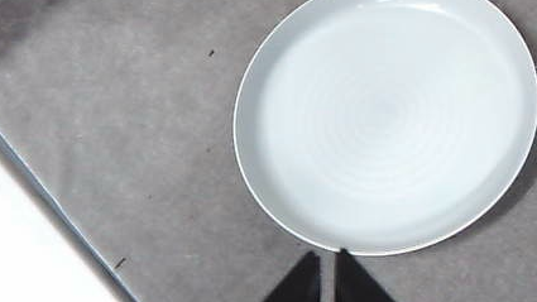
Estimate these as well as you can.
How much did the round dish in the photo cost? Can't tell from the photo.
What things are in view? A pale plate, a grey surface, dark gripper tips.
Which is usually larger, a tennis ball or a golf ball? A tennis ball is larger than a golf ball.
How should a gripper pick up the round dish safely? Gently grip its rim and keep it level.
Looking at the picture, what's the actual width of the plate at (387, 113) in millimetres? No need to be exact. ~184 millimetres
